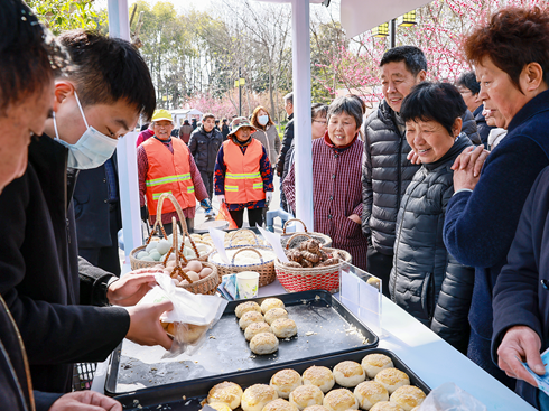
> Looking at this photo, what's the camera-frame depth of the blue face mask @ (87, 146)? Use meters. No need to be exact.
around 1.15 meters
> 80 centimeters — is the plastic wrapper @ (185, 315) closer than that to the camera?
no
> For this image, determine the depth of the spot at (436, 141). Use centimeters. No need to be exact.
around 165 centimeters
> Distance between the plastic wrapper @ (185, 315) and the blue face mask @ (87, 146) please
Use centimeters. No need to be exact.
around 42 centimeters
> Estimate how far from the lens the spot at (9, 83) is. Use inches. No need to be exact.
around 24 inches
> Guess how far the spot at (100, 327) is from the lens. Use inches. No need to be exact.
around 39 inches
